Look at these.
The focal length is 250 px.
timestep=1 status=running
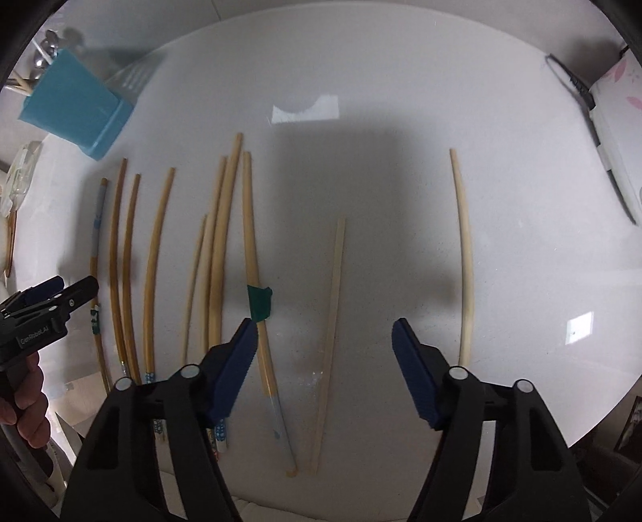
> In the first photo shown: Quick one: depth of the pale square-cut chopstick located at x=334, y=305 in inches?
5.7
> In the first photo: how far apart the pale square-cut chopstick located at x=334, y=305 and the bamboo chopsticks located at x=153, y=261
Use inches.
5.4
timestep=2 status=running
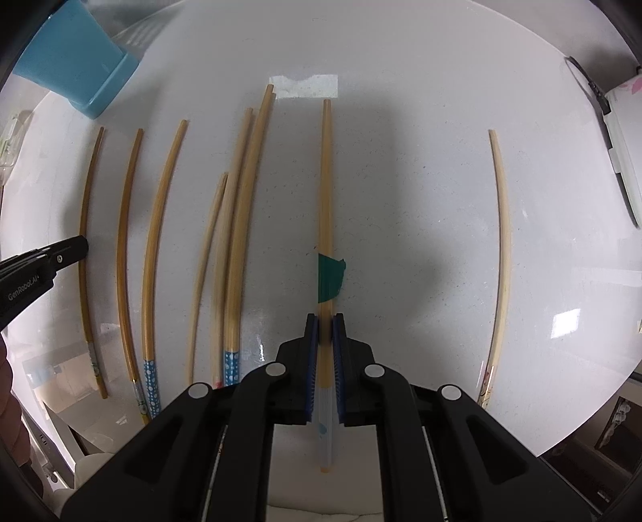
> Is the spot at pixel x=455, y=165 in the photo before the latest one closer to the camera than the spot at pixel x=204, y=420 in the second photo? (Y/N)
N
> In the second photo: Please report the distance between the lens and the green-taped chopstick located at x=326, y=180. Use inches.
5.0
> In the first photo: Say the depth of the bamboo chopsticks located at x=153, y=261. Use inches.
6.0
